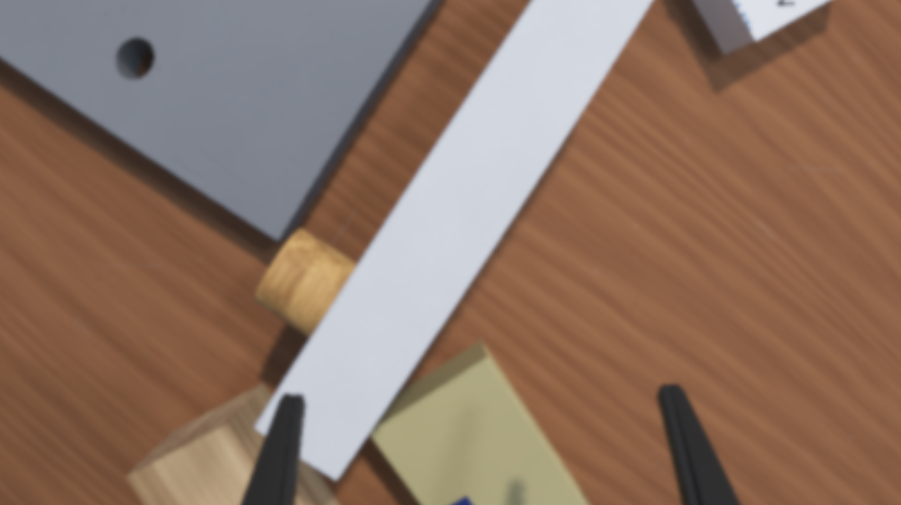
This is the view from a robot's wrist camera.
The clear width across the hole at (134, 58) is 0.015 m.
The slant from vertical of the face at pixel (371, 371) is 90°.
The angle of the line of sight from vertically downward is 5°.
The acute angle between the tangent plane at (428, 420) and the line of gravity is 90°.
